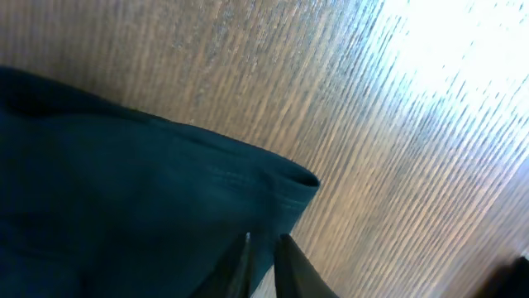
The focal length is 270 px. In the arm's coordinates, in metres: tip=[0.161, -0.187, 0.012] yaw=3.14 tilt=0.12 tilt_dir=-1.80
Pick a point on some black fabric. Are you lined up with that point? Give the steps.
Black fabric: at (135, 190)
Going straight down, the gripper lands at: (260, 212)
Error right in the image ≈ -0.052 m
Error up in the image ≈ 0.011 m
Image right, in the arm's axes = (cos(yaw), sin(yaw)) = (cos(3.14), sin(3.14)) = (-1.000, 0.002)
Image up, in the arm's axes = (-sin(yaw), cos(yaw)) = (-0.002, -1.000)
Move = error right × image right + error up × image up = -0.052 × (-1.000, 0.002) + 0.011 × (-0.002, -1.000) = (0.052, -0.011) m
Goal = tip + move = (0.161, -0.187) + (0.052, -0.011) = (0.213, -0.198) m
Distance to move = √(0.052² + (-0.011)²) = 0.053 m
Lined up (within 0.02 m)? 0.053 ≥ 0.02, so no
